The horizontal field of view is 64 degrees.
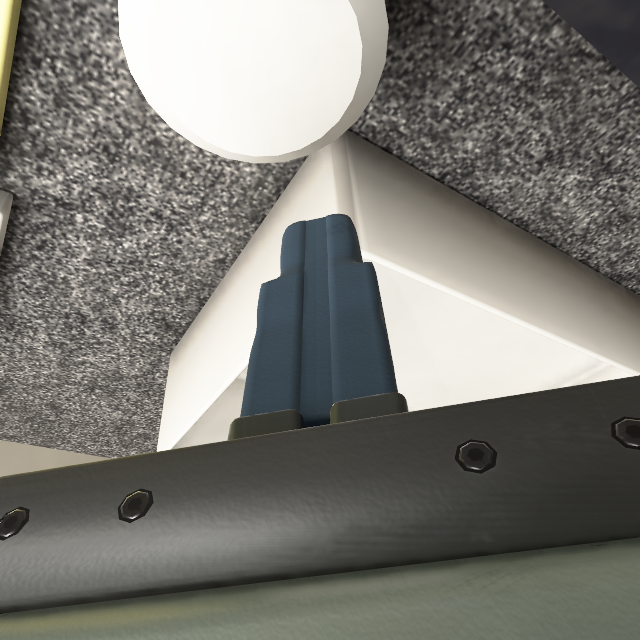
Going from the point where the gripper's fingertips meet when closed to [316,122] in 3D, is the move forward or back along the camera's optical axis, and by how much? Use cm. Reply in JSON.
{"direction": "forward", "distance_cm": 3.2}

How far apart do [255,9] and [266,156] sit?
0.05 m

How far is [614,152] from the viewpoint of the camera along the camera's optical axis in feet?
1.41

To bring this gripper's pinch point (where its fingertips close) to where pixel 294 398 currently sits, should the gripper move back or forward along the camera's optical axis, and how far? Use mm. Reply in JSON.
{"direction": "back", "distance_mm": 65}

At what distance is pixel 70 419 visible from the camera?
0.73 metres

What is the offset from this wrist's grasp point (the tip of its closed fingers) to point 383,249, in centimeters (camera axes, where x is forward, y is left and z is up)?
(16.7, -3.8, 2.6)

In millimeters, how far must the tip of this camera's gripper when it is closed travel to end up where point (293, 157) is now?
71

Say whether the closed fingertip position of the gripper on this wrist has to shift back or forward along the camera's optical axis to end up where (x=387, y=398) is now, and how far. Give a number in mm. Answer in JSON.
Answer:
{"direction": "back", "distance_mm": 71}

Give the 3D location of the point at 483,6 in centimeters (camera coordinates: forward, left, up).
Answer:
(33.3, -10.7, 20.5)

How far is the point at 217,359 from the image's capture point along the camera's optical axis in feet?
1.47

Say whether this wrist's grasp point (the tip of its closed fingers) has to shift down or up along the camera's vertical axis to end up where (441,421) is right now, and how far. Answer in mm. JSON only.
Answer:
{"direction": "down", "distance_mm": 31}

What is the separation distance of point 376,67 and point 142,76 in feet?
0.26

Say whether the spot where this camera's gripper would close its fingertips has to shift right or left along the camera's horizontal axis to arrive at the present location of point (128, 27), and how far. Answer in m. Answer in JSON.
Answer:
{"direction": "left", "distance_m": 0.063}

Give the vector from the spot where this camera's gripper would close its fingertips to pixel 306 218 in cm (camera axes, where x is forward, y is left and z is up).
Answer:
(21.8, 1.2, 5.6)

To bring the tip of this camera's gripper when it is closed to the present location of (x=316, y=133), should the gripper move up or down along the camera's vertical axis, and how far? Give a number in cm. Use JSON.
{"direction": "up", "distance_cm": 5.1}

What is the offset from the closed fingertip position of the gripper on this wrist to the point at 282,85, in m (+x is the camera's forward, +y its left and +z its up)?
(0.021, 0.015, 0.062)

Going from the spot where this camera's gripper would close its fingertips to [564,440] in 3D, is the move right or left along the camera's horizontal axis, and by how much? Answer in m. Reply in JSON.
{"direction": "right", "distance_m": 0.026}

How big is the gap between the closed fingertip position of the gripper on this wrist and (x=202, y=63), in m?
0.08

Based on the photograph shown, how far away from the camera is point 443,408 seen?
0.220 feet

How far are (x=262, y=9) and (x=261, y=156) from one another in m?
0.05
